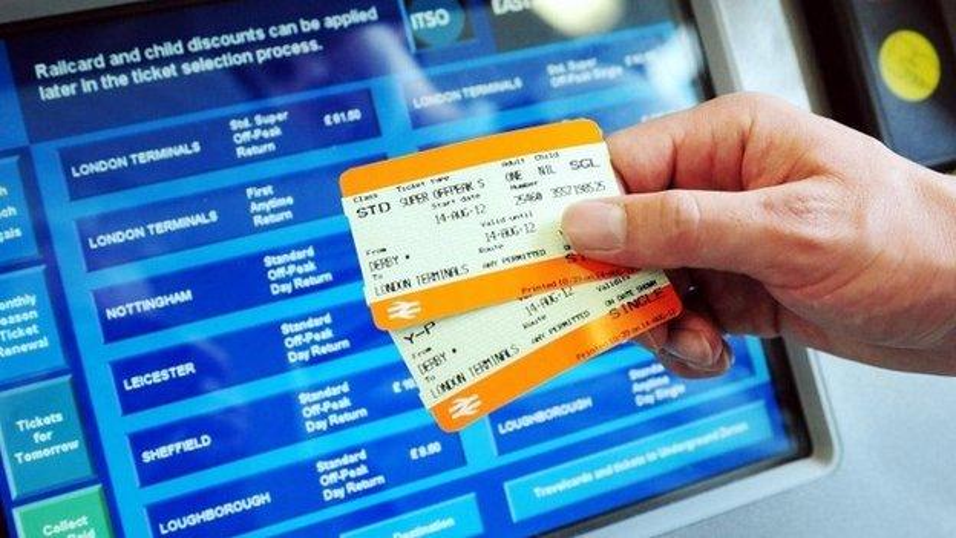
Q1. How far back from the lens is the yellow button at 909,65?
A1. The photo places the yellow button at 909,65 at a depth of 0.881 meters.

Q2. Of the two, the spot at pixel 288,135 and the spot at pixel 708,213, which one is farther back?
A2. Of the spot at pixel 288,135 and the spot at pixel 708,213, the one farther from the camera is the spot at pixel 288,135.

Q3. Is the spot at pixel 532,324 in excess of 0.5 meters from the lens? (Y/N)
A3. Y

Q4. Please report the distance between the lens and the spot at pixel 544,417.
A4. The z-distance from the camera to the spot at pixel 544,417 is 0.826 meters.

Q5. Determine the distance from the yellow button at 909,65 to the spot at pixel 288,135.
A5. A straight line from the yellow button at 909,65 to the spot at pixel 288,135 would be 0.340 meters long.

